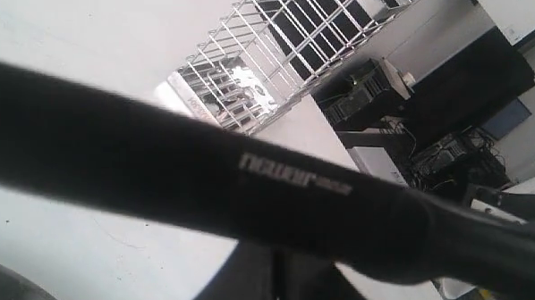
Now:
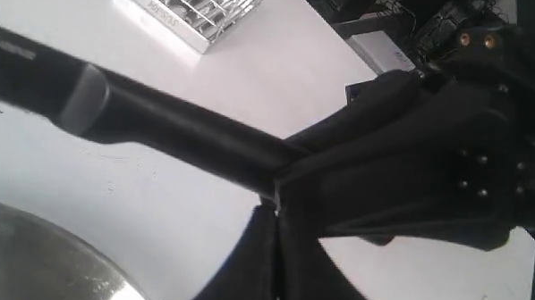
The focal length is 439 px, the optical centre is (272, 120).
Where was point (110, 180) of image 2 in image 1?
[122, 268]
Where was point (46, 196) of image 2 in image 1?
[62, 274]
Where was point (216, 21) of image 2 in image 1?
[243, 124]
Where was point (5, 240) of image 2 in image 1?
out of view
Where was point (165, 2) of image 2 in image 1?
[202, 98]
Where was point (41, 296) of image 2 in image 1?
out of view
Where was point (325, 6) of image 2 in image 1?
[333, 114]
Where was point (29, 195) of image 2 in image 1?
[48, 269]
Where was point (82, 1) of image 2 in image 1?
[133, 86]
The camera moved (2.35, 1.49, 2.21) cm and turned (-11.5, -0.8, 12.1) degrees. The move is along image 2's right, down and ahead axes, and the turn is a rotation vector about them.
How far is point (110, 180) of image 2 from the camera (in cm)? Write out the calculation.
In image 1: (122, 268)
Lens distortion: small
Corrected for the turn = (122, 268) rotated by (11.5, 0.8, -12.1) degrees = (160, 201)
Disparity in x = 160 − 110 = 50 px
Pixels from centre = 160 − 272 = -112 px
Depth = (focal length × move right − pixels from centre × move ahead) / disparity = (439 × 2.35 − (-112) × 2.21) / 50 = (1031.65 − (-247.52)) / 50 = 1279.17 / 50 = 25.6 cm
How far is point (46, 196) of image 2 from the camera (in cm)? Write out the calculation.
In image 1: (62, 274)
Lens distortion: small
Corrected for the turn = (62, 274) rotated by (11.5, 0.8, -12.1) degrees = (107, 217)
Disparity in x = 107 − 46 = 61 px
Pixels from centre = 107 − 272 = -165 px
Depth = (focal length × move right − pixels from centre × move ahead) / disparity = (439 × 2.35 − (-165) × 2.21) / 61 = (1031.65 − (-364.65)) / 61 = 1396.3 / 61 = 22.9 cm
